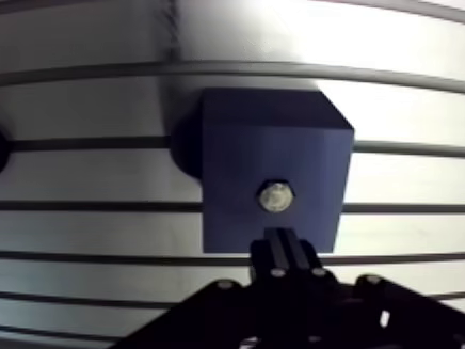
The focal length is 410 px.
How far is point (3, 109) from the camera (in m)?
0.255
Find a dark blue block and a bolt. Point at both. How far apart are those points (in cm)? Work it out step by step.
Dark blue block: pixel (277, 132), depth ≈ 19.0 cm
Bolt: pixel (275, 196), depth ≈ 20.5 cm
Gap across the image ≈ 3.0 cm
Depth gap = 20.5 − 19.0 = 1.5 cm
Straight-line distance = √(gap across the image² + depth gap²) = √(3.0² + 1.5²) = 3.4 cm
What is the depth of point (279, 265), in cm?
14.5
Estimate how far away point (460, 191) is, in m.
0.281
